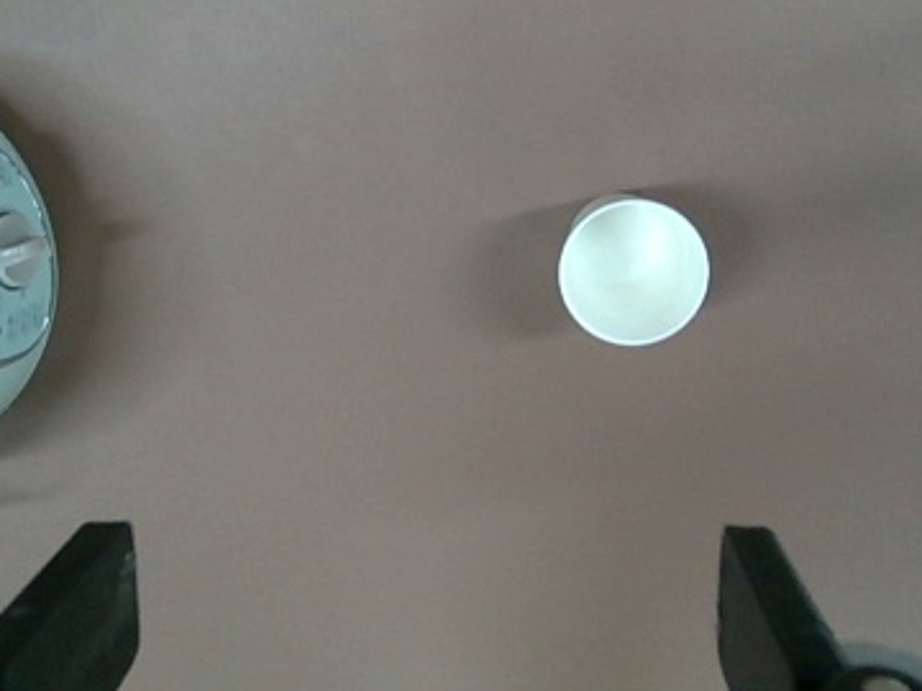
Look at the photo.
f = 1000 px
**Question:** How far is the white cup laterally from where the fingertips are in centimeters?
**Answer:** right 9 cm

**Question:** what's the forward distance to the white cup from the fingertips along the tool axis
Measure in centimeters.
**Answer:** 40 cm

